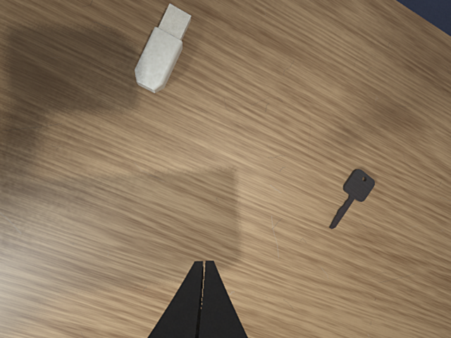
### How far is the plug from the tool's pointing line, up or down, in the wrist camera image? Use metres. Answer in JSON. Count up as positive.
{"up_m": 0.102}

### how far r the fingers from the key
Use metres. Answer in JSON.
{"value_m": 0.152}

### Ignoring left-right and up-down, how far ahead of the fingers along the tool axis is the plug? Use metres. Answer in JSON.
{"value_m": 0.081}

